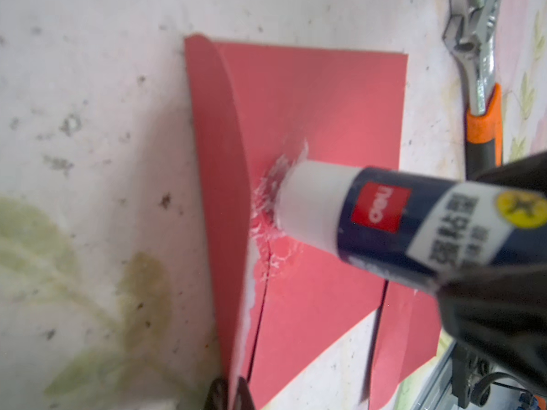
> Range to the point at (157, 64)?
6.7 cm
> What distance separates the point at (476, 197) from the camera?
6.9 cm
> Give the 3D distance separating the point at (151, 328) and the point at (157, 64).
6.0 cm
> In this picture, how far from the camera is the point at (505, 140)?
29.0 cm
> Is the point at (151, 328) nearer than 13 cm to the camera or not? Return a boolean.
True
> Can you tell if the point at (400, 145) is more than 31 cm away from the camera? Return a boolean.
False
